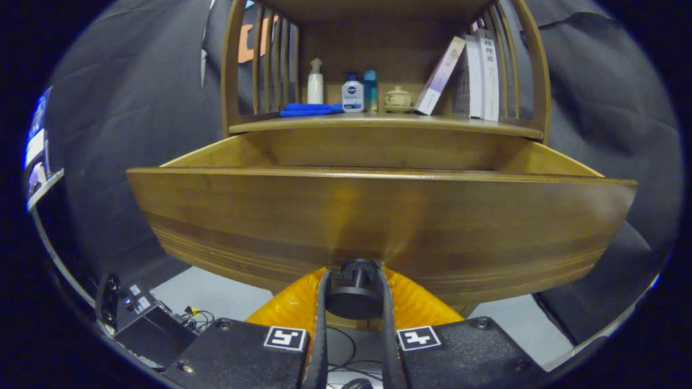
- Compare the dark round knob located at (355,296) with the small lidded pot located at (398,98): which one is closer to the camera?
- The dark round knob.
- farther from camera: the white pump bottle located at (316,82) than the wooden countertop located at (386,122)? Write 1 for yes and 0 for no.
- 1
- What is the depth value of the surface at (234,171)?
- Approx. 13.5 cm.
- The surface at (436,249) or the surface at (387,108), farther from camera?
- The surface at (387,108).
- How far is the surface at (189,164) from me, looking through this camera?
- Approx. 23.5 cm.
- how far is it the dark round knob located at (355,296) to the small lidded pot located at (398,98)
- Approx. 52.9 cm.
